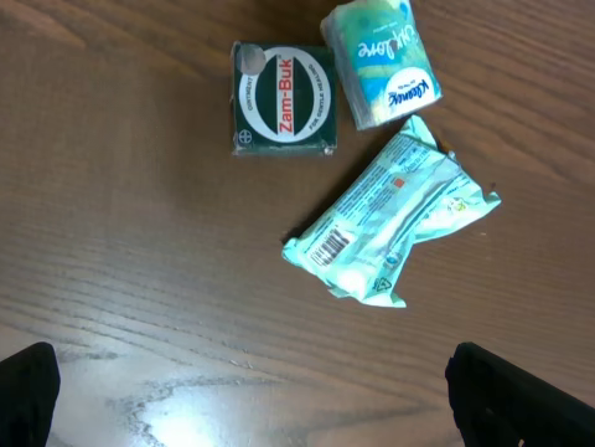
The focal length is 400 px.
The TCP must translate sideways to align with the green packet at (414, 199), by 9.8 cm right.
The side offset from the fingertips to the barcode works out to 5.1 cm right.
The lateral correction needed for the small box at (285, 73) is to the right.
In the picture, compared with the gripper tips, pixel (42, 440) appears lower.
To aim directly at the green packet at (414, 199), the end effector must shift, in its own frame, down.
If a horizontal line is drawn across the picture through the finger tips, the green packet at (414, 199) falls above it.
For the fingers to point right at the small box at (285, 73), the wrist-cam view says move up.
